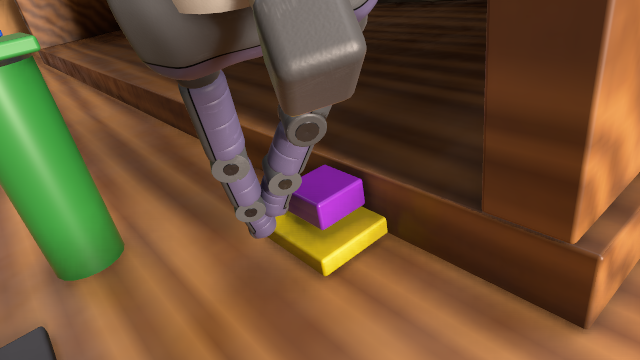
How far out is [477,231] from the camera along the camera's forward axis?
0.197 m

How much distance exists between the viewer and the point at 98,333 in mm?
221

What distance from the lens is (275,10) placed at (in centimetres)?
7.6

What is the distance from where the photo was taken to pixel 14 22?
1.461m

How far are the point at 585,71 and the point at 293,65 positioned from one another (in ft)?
0.351

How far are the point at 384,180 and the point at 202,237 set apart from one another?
0.428 feet

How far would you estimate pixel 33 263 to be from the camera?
0.948 feet

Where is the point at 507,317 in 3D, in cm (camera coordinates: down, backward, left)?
(6.1, -18.8, -8.3)

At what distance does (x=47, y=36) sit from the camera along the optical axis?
3.579 ft

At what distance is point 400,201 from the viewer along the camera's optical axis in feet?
0.758

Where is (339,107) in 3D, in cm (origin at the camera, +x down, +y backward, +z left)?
(-5.9, -34.2, -1.6)

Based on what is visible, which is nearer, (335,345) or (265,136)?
(335,345)

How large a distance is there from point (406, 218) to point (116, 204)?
0.242 m

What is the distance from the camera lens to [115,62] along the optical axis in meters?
0.719

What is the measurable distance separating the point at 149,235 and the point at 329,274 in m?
0.141

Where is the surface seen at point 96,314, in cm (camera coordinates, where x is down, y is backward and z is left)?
(7.5, -23.4, 12.4)

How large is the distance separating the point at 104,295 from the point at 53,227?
49 mm

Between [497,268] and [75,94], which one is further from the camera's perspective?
[75,94]

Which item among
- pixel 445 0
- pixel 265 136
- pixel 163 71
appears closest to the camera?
pixel 163 71

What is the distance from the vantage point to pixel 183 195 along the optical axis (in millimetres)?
340

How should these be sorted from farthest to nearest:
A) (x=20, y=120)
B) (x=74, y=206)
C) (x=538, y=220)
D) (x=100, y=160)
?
(x=100, y=160) → (x=74, y=206) → (x=20, y=120) → (x=538, y=220)

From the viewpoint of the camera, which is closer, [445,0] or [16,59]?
[16,59]

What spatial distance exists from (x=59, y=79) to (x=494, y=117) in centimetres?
97.5
